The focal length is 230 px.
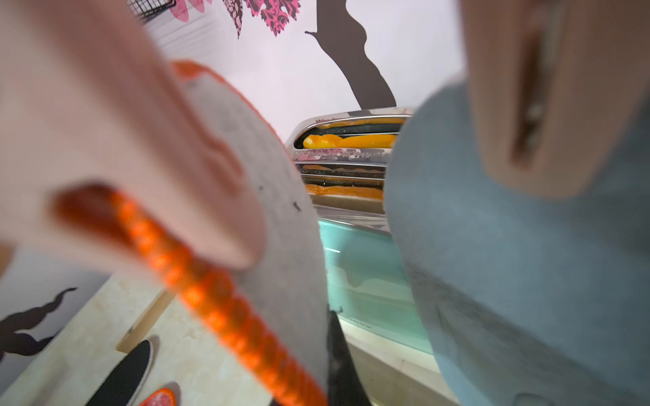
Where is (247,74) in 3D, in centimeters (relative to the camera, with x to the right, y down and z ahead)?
(-12.1, -19.6, 39.6)

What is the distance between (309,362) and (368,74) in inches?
12.29

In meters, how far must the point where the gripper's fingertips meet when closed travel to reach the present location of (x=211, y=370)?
0.323

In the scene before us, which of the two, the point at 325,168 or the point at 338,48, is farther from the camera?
the point at 338,48

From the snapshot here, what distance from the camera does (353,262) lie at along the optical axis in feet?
0.512

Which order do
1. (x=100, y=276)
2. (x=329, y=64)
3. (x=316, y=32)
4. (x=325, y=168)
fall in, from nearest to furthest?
(x=325, y=168) < (x=316, y=32) < (x=329, y=64) < (x=100, y=276)

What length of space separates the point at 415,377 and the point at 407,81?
31.4 centimetres

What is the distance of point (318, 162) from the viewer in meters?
0.210

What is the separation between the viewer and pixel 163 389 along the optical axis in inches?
12.45

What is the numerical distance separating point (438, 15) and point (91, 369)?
694mm

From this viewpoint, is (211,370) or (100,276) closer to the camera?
(211,370)

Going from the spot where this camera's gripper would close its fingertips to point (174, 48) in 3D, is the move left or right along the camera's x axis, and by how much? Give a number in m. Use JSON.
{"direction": "left", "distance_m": 0.274}

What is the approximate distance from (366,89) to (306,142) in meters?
0.133

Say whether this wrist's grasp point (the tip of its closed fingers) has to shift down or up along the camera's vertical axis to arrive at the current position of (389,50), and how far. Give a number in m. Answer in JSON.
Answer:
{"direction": "up", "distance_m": 0.209}

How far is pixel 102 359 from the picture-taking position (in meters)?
0.394

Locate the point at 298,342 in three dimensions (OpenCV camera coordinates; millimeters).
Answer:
(-5, 36, 60)

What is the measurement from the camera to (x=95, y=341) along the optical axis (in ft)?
1.403

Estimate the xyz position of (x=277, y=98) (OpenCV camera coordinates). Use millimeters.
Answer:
(-70, -159, 403)

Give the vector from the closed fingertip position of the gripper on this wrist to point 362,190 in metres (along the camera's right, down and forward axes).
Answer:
(0.037, -0.054, 0.096)

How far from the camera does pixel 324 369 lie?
0.064 metres

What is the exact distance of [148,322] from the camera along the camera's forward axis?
39.9 cm

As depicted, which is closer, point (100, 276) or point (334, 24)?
point (334, 24)

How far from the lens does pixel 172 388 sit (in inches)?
12.66

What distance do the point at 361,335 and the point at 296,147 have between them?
210 millimetres

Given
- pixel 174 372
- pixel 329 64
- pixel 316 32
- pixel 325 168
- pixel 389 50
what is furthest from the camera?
pixel 174 372

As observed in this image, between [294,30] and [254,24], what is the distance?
2.63 inches

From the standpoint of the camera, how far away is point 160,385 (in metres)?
0.330
